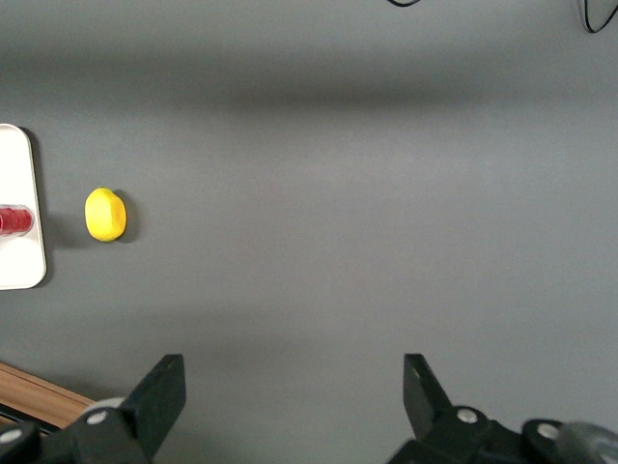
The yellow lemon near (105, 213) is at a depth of 54.0 centimeters.
